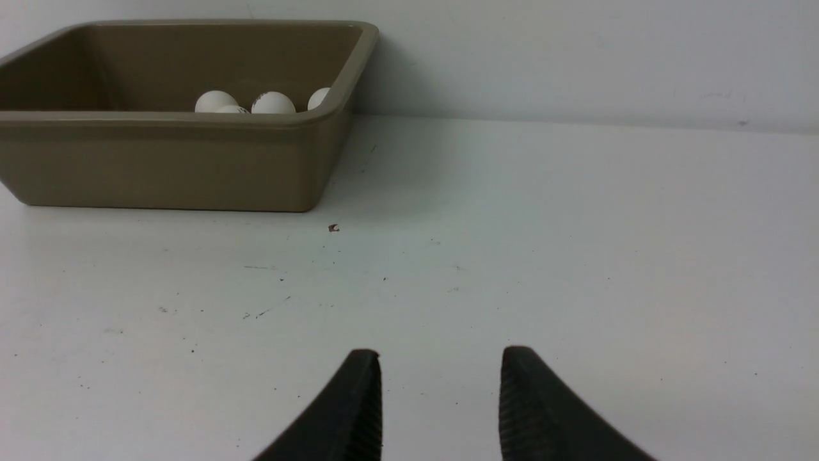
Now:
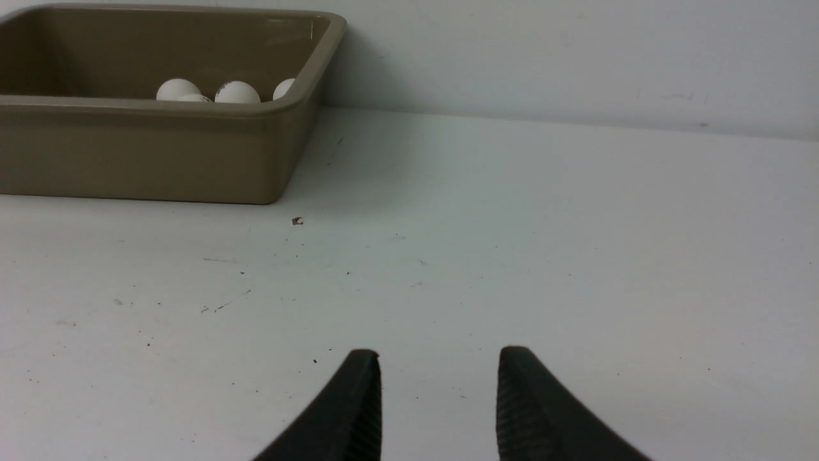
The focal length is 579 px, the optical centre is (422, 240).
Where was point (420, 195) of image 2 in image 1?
[454, 200]
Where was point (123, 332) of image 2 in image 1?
[167, 339]
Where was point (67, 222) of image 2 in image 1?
[113, 233]
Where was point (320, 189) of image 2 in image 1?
[355, 196]
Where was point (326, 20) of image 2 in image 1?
[358, 29]
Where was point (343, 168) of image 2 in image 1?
[377, 174]
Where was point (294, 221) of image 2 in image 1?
[331, 228]
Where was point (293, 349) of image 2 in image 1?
[331, 355]
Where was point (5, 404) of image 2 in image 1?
[56, 410]
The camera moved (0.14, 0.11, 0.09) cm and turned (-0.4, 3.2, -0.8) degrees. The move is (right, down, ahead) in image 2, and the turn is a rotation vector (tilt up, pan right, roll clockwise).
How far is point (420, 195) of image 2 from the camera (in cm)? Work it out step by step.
In image 1: (454, 200)
Lens distortion: small
Without the rotation = (454, 200) rotated by (0.4, -3.2, 0.8) degrees = (422, 196)
Shift in x = 422 - 420 = 2 px, too small to triangulate
Depth: about 45.5 cm
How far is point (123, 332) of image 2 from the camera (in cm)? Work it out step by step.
In image 1: (167, 339)
Lens distortion: small
Without the rotation = (167, 339) rotated by (0.4, -3.2, 0.8) degrees = (126, 334)
Shift in x = 126 - 123 = 3 px, too small to triangulate
Depth: about 33.2 cm
